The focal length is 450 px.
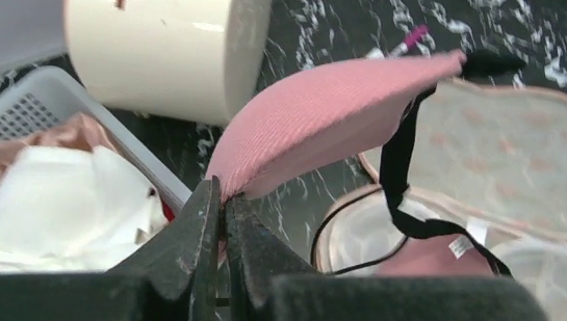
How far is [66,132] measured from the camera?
20.94 inches

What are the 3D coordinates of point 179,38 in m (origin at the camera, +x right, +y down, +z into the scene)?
(-0.097, -0.113, 0.404)

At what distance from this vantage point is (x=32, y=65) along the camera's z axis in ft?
2.196

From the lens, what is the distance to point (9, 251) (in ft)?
1.495

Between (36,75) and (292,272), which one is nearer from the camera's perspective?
(292,272)

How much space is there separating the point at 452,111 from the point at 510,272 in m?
0.205

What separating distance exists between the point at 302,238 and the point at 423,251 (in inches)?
5.39

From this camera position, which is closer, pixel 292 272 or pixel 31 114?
pixel 292 272

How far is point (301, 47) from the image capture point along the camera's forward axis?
2.147 feet

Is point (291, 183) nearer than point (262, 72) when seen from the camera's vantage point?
Yes

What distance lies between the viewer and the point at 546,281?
0.530 metres

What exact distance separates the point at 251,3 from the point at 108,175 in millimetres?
251

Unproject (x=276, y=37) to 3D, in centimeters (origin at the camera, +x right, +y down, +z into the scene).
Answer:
(-1.2, -18.2, 66.2)

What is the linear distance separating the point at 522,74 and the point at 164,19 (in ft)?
1.586

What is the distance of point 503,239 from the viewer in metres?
0.539

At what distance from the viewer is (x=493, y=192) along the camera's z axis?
57.4 cm

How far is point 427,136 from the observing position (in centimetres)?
60.0
